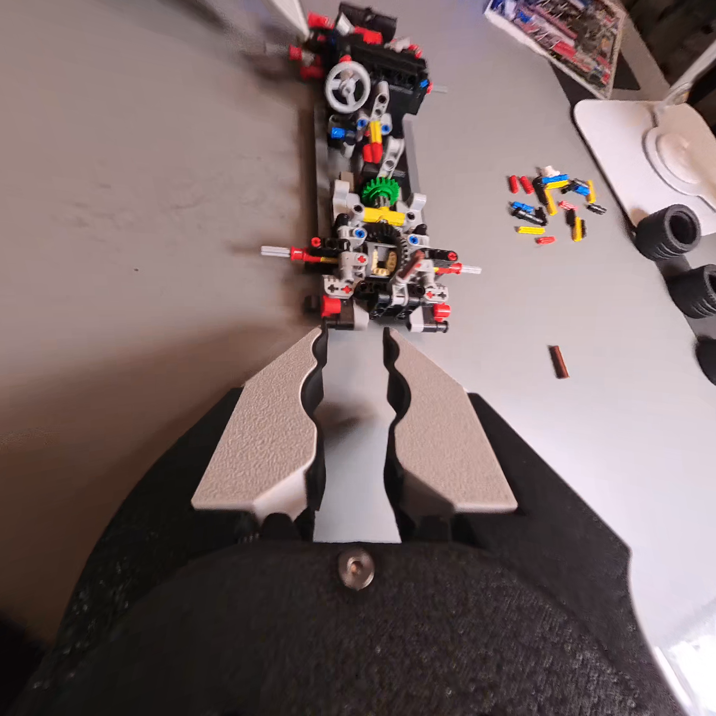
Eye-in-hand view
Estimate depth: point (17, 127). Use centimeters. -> The camera is 15.8 cm from point (17, 127).
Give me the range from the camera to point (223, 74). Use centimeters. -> The depth is 20.1 cm.
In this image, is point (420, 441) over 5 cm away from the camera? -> Yes
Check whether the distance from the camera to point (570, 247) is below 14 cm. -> No
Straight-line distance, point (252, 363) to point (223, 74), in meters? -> Somewhere around 0.200 m.
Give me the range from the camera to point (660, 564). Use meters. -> Maybe 0.191 m.
